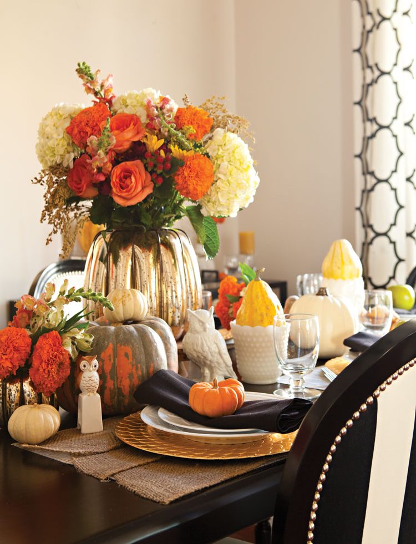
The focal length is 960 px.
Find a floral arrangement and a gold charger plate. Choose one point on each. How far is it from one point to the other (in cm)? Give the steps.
Floral arrangement: at (141, 162), depth ≈ 223.6 cm
Gold charger plate: at (197, 448), depth ≈ 166.7 cm
Difference across the image ≈ 57.6 cm
Depth difference = 223.6 - 166.7 = 56.9 cm
Total distance = sqrt(difference across the image^2 + depth difference^2) = sqrt(57.6^2 + 56.9^2) = 81.0 cm
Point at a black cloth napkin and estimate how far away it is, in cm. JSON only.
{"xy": [244, 418], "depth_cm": 169.9}
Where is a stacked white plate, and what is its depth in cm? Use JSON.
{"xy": [201, 430], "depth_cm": 171.9}
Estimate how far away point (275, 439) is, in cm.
171.0
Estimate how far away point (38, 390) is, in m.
1.796
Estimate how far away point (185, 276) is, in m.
2.360
